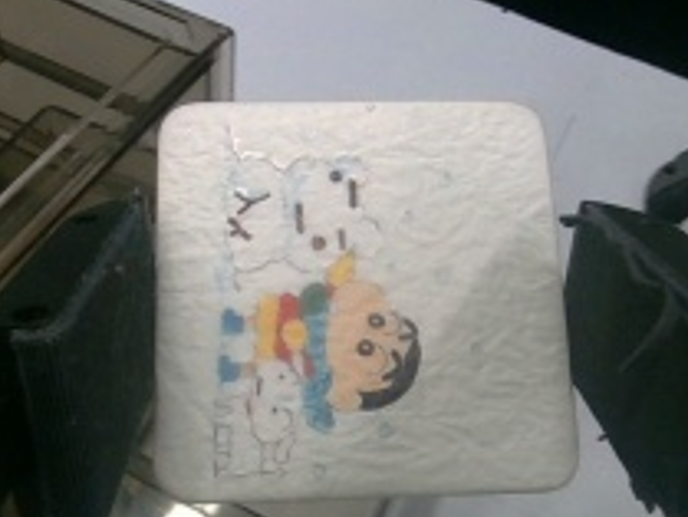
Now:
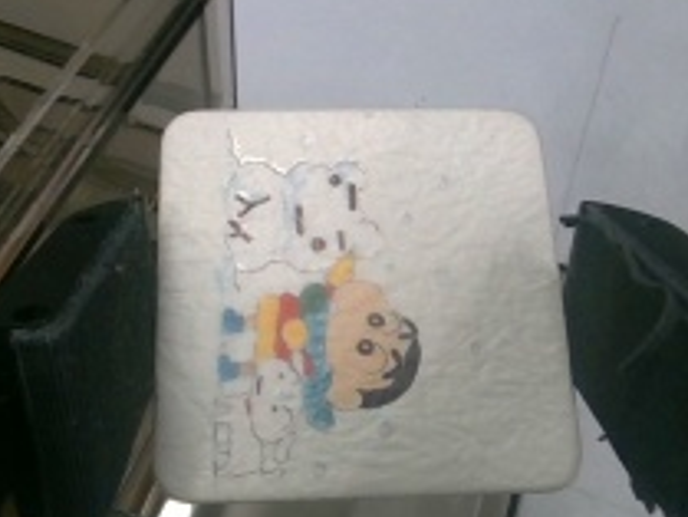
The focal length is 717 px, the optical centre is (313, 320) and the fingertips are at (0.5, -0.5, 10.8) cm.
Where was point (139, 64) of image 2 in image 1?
[154, 101]
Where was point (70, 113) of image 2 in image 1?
[95, 136]
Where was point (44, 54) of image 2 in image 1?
[87, 90]
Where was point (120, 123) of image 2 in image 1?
[131, 145]
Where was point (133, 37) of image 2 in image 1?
[154, 82]
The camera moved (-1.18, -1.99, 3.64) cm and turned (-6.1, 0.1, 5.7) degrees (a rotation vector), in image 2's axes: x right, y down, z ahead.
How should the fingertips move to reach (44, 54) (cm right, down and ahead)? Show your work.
In image 1: (87, 90)
Lens distortion: small
With the camera's turn undone = (87, 90) rotated by (6.1, -0.1, -5.7) degrees = (50, 28)
Parallax in y = 28 − 54 = -26 px
Pixels from centre = 28 − 320 = -292 px
Depth = (focal length × move down − pixels from centre × move ahead) / parallax = (717 × (-1.99) − (-292) × 3.64) / (-26) = (-1426.83 − (-1062.88)) / (-26) = -363.95 / (-26) = 14.0 cm
Right of the camera = (x − centre x) × depth / focal length = (44 − 313) × 14.0 / 717 = -5.3 cm
Down from the camera = (y − centre y) × depth / focal length = (54 − 320) × 14.0 / 717 = -5.2 cm
From the fingertips = (right, down, depth) − fingertips = (-5.3, -5.2, 14.0) − (0.5, -0.5, 10.8) = (-5.8, -4.7, 3.2) cm
Is that point where the fingertips would close? no
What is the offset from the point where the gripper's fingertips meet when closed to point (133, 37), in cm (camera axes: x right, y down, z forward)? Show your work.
In image 1: (154, 82)
Lens distortion: small, but the point shifts too little to triangulate reliably
Depth by eye ≈ 10.9 cm
Right of the camera = (x − centre x) × depth / focal length = (133 − 313) × 10.9 / 717 = -2.7 cm
Down from the camera = (y − centre y) × depth / focal length = (37 − 320) × 10.9 / 717 = -4.3 cm
From the fingertips = (right, down, depth) − fingertips = (-2.7, -4.3, 10.9) − (0.5, -0.5, 10.8) = (-3.2, -3.8, 0.1) cm
Is that point where the fingertips would close? no
